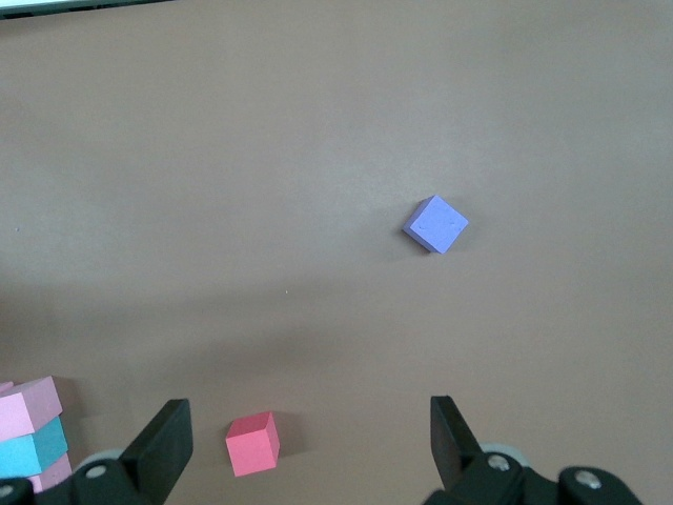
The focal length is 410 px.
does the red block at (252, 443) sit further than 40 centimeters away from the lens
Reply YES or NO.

YES.

